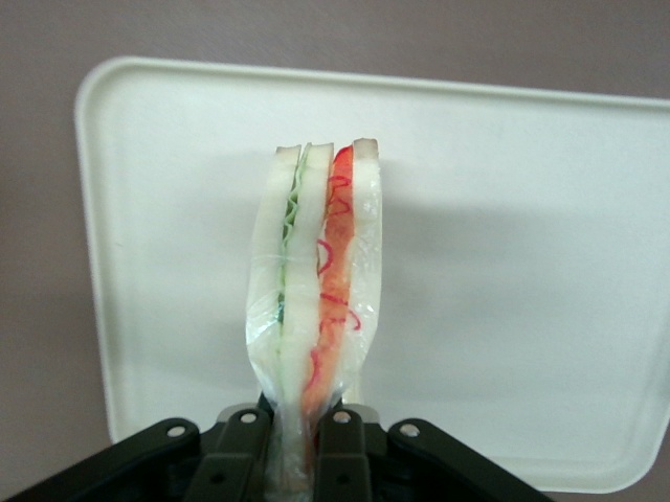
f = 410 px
**Question:** Does point (192, 371) appear deeper in the image than point (58, 65)? Return JSON.
**Answer:** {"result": true}

**Question:** In this picture, how far from the camera is point (191, 282), in cm? Return JSON.
**Answer:** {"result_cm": 25.4}

**Question:** What depth does the camera see point (26, 299) at, in cm? Return JSON.
**Answer:** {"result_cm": 25.9}

**Question:** For this image, is point (216, 40) less than 10 centimeters away from the camera? Return JSON.
**Answer:** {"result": false}

**Question:** Point (473, 368) is how far from the camera, in cm? Return JSON.
**Answer:** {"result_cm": 27.5}

